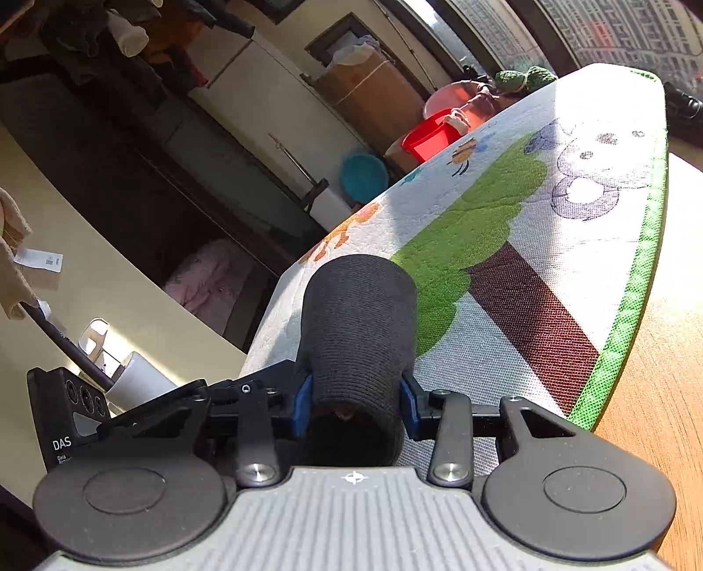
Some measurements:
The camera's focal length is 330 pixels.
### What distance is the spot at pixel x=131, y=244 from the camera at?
Roughly 146.6 centimeters.

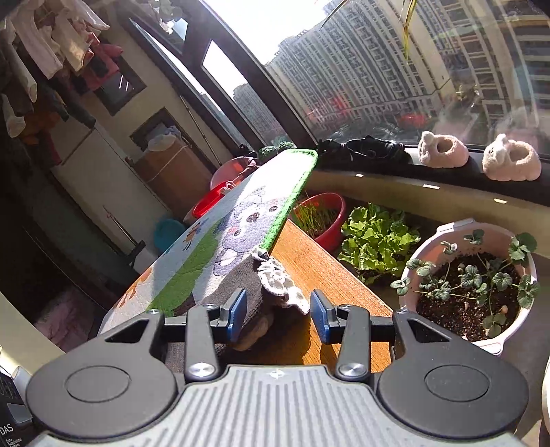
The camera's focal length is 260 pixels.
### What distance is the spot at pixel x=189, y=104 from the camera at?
Roughly 211.1 centimeters.

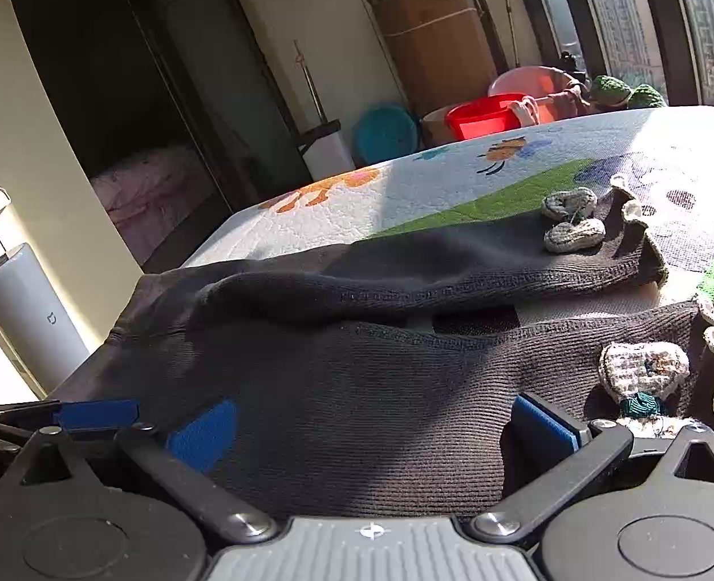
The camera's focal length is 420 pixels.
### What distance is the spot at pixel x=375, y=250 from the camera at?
Roughly 28.1 centimeters.

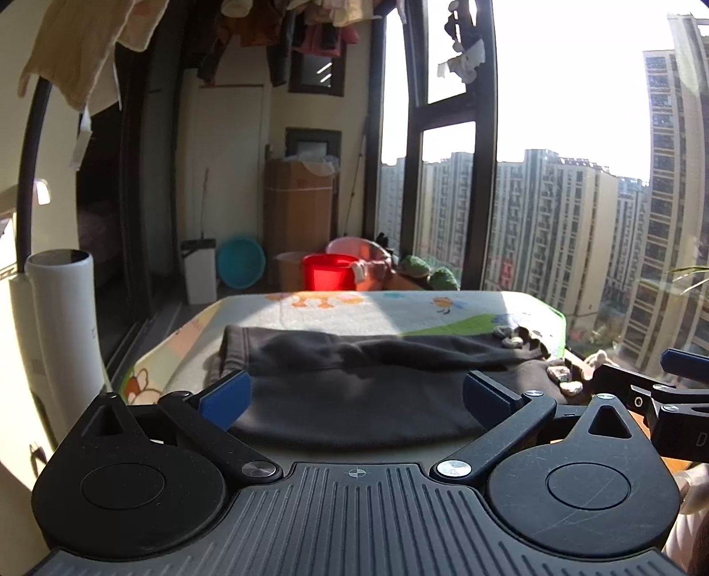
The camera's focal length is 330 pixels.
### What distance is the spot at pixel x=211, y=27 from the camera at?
Roughly 95.6 centimeters.

